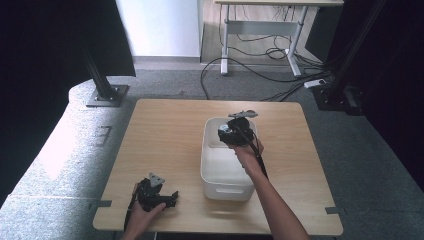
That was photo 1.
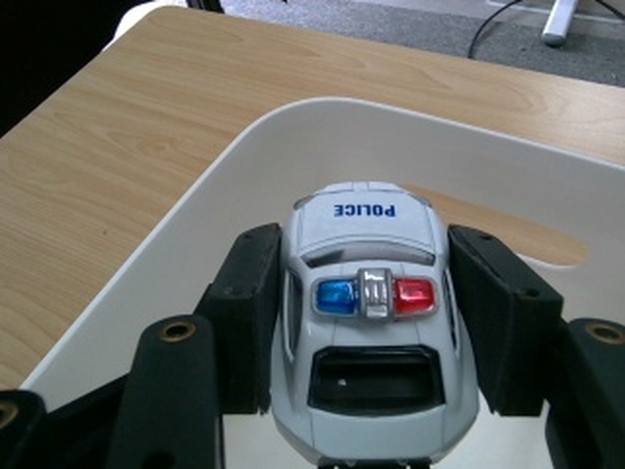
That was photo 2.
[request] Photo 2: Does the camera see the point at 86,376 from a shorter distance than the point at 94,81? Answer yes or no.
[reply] Yes
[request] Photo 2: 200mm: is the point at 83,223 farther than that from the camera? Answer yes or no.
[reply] Yes
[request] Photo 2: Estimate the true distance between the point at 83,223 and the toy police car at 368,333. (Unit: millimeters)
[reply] About 335mm
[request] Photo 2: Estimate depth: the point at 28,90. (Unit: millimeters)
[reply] About 1054mm
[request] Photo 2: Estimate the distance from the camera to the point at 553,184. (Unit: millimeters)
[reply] About 144mm
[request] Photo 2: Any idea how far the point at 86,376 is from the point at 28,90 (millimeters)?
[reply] About 1183mm
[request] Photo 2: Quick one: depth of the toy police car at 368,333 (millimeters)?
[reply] About 66mm
